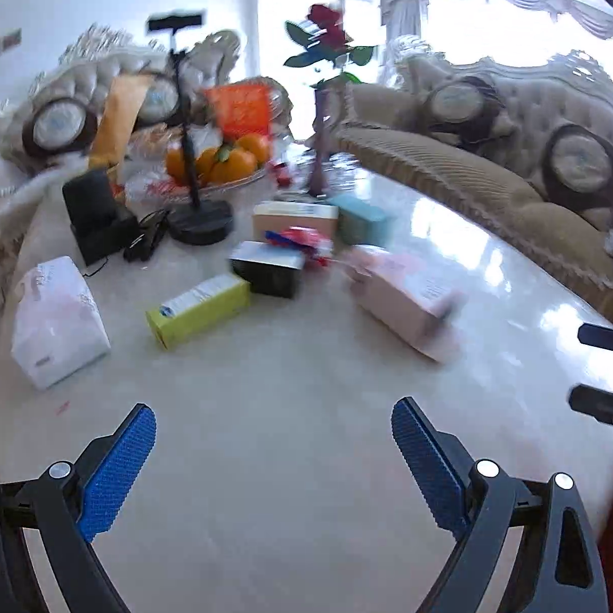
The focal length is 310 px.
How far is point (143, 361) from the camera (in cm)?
26.2
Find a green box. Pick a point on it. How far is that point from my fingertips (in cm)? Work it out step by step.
Where the fingertips would meet: at (271, 404), depth: about 13.1 cm
Green box: at (223, 295), depth: about 28.3 cm
Forward = object depth - fingertip depth = 28.3 - 13.1 = 15.2 cm
Right of the fingertips: about -4.5 cm
Down from the fingertips: about -6.0 cm
Distance = sqrt(forward^2 + right^2 + down^2) = sqrt(15.2^2 + (-4.5)^2 + (-6.0)^2) = 16.9 cm
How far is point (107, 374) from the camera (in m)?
0.25
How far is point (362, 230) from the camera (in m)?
0.36
